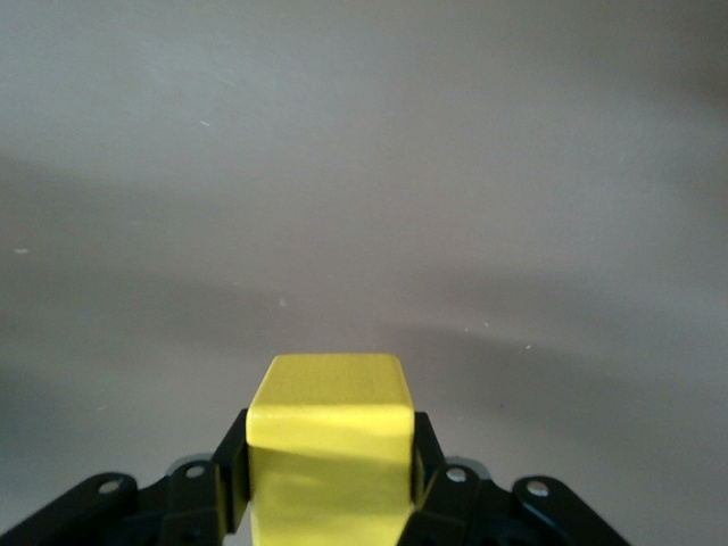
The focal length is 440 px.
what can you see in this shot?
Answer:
a yellow block between two black gripper fingers, and a plain grey surface with a few tiny specks.
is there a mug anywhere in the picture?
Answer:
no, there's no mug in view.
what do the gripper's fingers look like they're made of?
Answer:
black plastic, with metal screws
how far away is the surface at column 129, row 145 from the camera in this shot
In millimeters, please.
Answer:
~326mm
I'd like the distance from the camera to the surface at column 510, row 184. In millimeters, please.
Answer:
~306mm
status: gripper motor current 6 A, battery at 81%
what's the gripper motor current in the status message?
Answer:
6 A
does the camera sit more than 340mm from the yellow block at pixel column 331, row 445
Return a boolean.
Answer:
false
